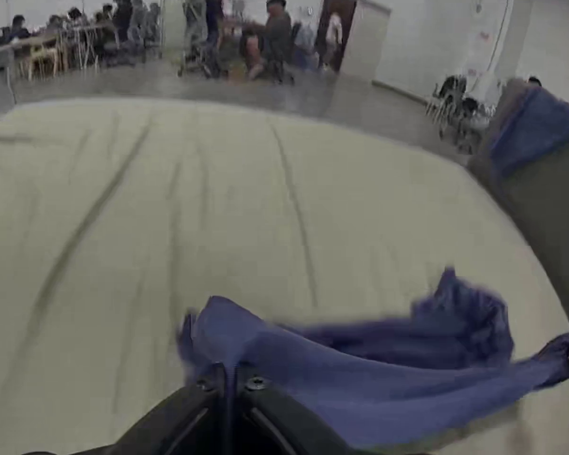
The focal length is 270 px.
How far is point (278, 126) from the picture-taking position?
30.21 inches

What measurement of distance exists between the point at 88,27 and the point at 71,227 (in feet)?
15.552

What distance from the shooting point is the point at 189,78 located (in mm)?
3044

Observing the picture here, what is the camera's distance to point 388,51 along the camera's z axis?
18.677ft

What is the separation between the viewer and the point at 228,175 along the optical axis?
50.4 cm

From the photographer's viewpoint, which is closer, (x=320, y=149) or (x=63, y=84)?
(x=320, y=149)

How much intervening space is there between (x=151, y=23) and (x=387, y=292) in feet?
17.163

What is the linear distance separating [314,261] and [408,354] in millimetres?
184

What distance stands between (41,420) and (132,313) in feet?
0.524

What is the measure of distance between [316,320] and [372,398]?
0.387ft

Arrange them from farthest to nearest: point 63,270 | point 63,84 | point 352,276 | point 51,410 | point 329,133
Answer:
point 63,84 > point 329,133 > point 352,276 > point 63,270 > point 51,410

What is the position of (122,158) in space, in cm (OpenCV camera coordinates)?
(-32.1, -14.8, 47.0)

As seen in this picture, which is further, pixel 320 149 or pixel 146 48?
pixel 146 48

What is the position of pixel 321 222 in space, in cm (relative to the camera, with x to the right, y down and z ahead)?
(6.5, -0.8, 46.6)

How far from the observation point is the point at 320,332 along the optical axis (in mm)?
307

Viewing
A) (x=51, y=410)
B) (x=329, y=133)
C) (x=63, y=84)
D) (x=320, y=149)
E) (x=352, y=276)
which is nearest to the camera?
(x=51, y=410)

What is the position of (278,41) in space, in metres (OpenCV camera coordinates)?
(0.046, -2.560, 3.215)

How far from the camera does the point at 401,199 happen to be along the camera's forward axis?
0.621 metres

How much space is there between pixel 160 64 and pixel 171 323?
15.027ft

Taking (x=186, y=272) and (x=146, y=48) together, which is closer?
(x=186, y=272)

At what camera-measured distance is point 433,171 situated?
86.9 cm

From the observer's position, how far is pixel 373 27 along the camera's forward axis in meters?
5.280

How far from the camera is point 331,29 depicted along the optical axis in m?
5.316
